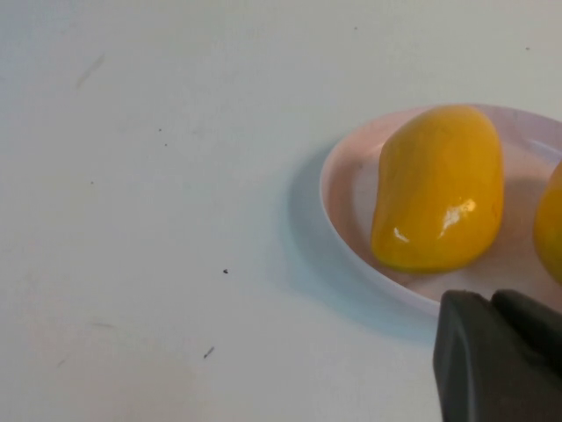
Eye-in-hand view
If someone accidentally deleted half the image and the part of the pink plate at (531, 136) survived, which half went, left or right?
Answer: left
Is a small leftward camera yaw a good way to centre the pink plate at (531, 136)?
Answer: no
